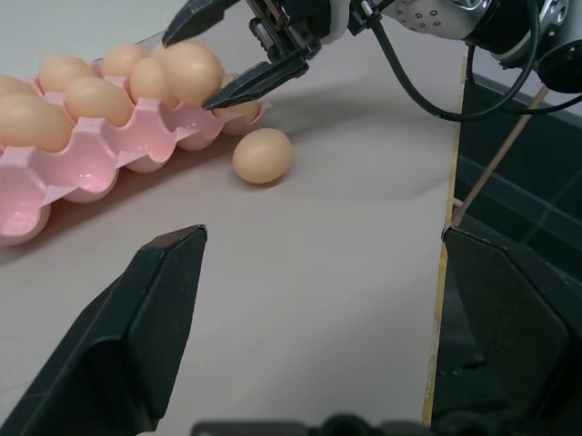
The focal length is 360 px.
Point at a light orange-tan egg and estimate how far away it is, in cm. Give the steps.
Location: (264, 153)
Endpoints: (233, 156), (291, 156)
Size in the image = 291 - 233 = 58 px
Real size ~ 4.3 cm
Depth = focal length * real size / size in the image = 360 * 4.3 / 58 = 26.7 cm
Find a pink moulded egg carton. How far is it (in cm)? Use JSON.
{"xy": [77, 174], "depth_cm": 23.1}
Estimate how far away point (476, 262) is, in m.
0.087
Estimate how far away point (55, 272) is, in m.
0.199
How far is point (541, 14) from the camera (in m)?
0.272
